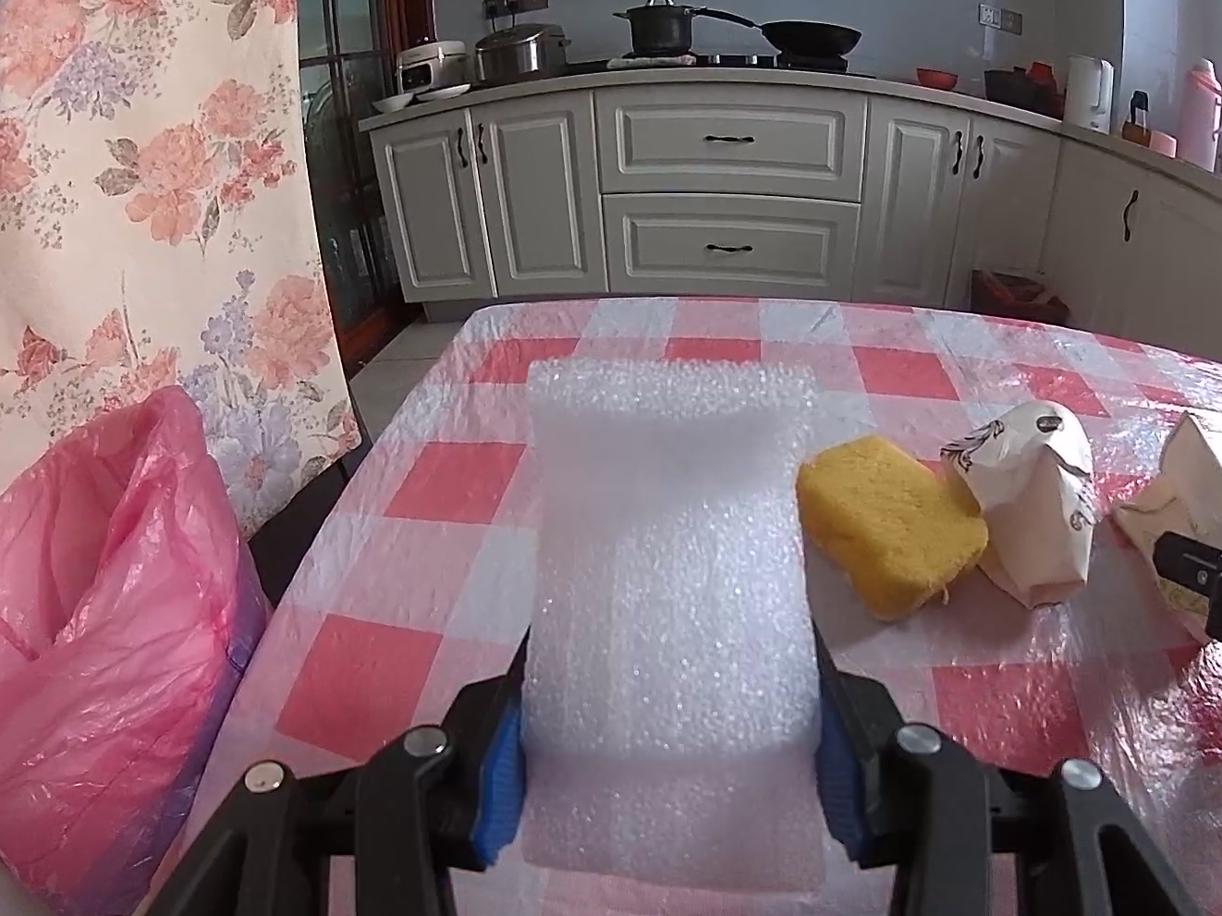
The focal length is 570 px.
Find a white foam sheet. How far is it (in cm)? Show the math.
Pixel: (677, 560)
Endpoints: (532, 618), (811, 630)
Size in the image = sqrt((811 - 532)^2 + (630 - 618)^2) = 279 px
Actual size ≈ 5.0 cm
Depth = focal length * actual size / size in the image = 570 * 5.0 / 279 = 10.2 cm
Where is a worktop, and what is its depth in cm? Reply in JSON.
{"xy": [399, 690], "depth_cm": 17.3}
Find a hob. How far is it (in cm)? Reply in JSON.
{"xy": [740, 62], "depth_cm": 122.9}
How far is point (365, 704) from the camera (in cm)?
16.8
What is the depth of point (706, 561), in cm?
10.1
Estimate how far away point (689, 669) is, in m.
0.092
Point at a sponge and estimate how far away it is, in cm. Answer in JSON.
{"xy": [889, 532], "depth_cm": 17.8}
